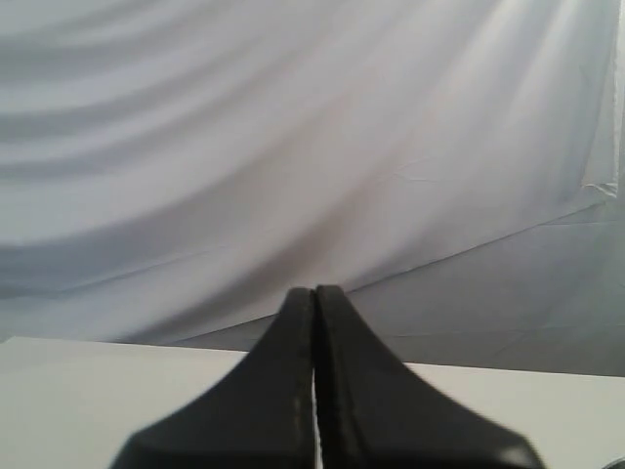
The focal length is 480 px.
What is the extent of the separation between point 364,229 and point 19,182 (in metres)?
0.702

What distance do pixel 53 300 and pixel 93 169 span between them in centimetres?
38.2

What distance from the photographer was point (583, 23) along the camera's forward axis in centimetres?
92.9

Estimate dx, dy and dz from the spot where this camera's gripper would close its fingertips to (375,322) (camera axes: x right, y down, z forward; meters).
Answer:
(0.150, 0.226, 1.006)

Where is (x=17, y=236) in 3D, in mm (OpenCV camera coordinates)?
(-603, 50, 999)

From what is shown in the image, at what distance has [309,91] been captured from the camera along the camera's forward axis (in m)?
0.922

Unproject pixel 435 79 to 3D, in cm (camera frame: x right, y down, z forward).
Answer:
(24.0, -25.7, 93.1)

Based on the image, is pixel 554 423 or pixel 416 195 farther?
pixel 416 195

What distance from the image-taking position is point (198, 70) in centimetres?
86.4

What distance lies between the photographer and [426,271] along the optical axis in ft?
3.607

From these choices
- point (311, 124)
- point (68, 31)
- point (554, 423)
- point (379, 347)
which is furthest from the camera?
point (311, 124)

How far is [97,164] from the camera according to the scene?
0.951 metres

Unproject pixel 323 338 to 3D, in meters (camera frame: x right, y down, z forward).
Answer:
(0.003, 0.025, 0.095)

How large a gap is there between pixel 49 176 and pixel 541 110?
3.239 ft

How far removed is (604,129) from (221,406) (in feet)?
3.693

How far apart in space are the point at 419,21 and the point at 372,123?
0.205 metres

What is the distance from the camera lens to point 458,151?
3.274 ft

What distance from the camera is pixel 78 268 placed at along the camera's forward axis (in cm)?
107.6

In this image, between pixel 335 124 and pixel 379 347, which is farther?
pixel 335 124

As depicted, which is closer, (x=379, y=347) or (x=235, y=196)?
(x=379, y=347)

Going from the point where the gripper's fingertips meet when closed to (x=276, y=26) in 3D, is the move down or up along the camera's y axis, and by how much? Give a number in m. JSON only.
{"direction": "up", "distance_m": 0.349}

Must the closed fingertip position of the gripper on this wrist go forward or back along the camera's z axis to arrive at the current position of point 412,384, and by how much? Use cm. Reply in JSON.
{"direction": "back", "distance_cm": 4.8}

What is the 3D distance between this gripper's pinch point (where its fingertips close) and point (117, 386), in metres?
0.625

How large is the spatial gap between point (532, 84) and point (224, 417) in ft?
3.426

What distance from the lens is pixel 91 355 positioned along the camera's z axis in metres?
0.733

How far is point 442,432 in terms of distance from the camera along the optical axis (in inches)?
2.21

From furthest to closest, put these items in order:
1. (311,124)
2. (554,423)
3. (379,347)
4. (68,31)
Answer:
(311,124), (68,31), (554,423), (379,347)
